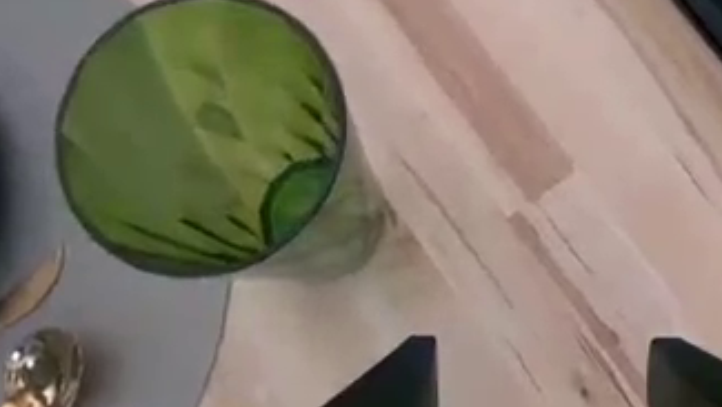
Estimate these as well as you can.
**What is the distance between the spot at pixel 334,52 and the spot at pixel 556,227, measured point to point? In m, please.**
Estimated: 0.153 meters.

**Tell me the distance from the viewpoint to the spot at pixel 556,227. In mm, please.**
I'd say 364 millimeters.

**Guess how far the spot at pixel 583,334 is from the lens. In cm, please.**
Roughly 35.1 centimeters from the viewpoint.

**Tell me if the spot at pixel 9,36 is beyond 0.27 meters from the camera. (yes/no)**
Yes

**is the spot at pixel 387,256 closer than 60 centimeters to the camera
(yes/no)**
Yes

